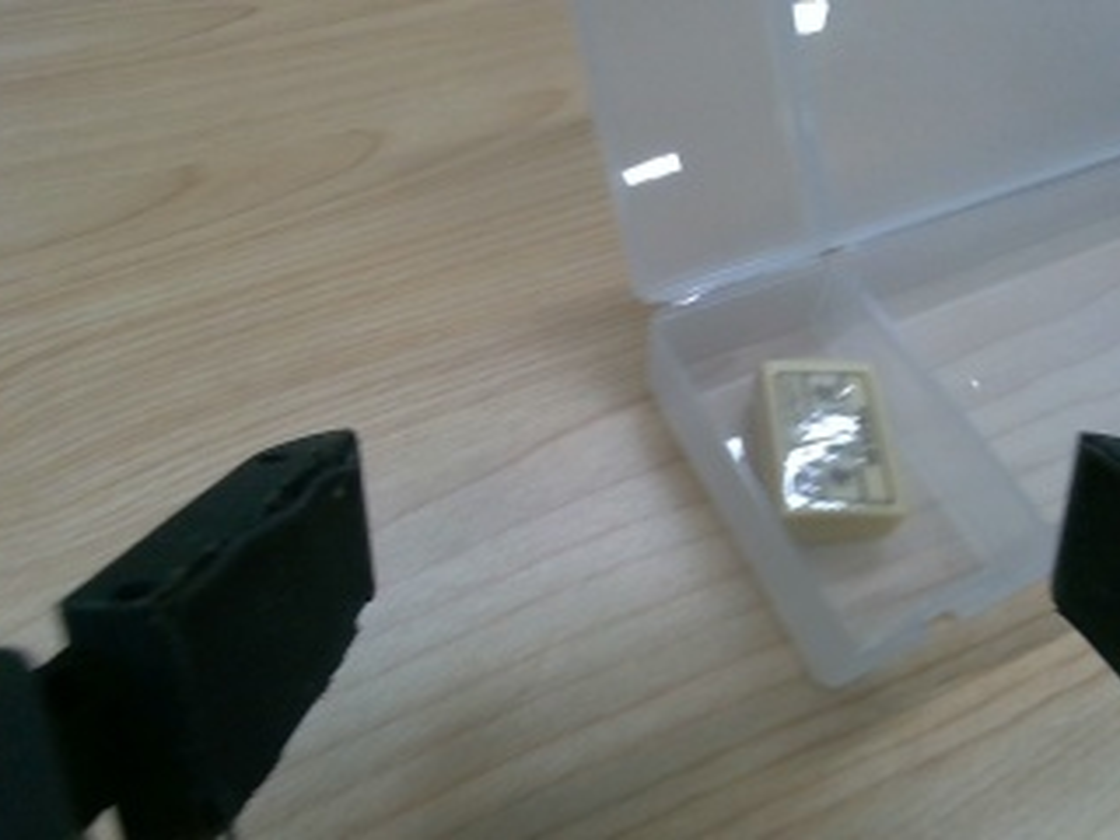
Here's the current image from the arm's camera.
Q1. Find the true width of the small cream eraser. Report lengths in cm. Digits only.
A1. 2.5

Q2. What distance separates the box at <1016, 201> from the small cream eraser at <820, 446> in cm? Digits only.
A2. 8.4

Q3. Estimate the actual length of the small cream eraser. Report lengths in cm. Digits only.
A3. 3.5

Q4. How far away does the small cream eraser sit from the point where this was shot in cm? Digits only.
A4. 14.2

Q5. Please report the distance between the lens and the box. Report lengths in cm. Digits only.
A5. 17.5

